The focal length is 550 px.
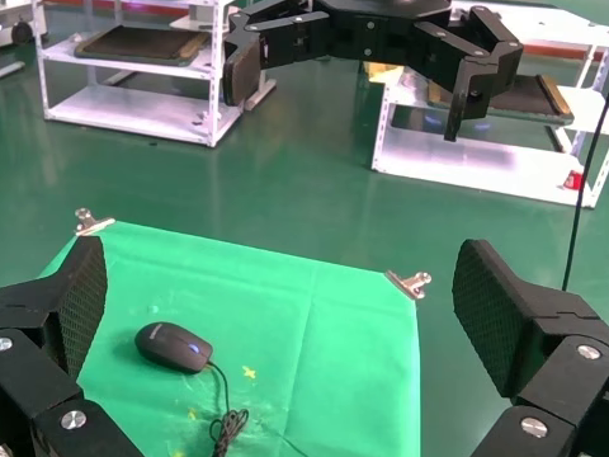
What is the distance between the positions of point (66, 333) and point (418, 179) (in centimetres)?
255.9

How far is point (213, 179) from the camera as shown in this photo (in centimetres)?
244.9

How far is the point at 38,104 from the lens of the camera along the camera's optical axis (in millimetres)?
2934

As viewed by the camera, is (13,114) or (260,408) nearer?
(260,408)

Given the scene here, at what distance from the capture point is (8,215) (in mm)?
2053

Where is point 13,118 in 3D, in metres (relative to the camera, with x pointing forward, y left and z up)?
(2.760, 1.535, 0.580)

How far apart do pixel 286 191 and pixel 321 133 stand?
0.641 m

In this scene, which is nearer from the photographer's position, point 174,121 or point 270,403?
point 270,403

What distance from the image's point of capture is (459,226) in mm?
2306

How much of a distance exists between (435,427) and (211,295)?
913mm

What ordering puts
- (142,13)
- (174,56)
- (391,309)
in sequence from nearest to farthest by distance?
1. (391,309)
2. (174,56)
3. (142,13)

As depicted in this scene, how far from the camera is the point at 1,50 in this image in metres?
3.628

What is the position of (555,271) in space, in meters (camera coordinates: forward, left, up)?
(2.106, -0.906, -0.154)

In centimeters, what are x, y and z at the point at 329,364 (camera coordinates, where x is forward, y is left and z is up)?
(75.5, -3.2, -18.4)

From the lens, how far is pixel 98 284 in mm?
146

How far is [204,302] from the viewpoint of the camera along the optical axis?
82.6cm

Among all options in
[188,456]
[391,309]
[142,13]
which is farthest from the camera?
[142,13]

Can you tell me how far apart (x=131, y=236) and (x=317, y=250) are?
119.4 cm

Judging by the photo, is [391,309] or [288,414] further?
[391,309]

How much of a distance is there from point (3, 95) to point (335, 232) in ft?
7.012

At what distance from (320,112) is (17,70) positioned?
1.948 metres

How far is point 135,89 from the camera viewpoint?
10.628 ft

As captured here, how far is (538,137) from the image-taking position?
3.034 meters
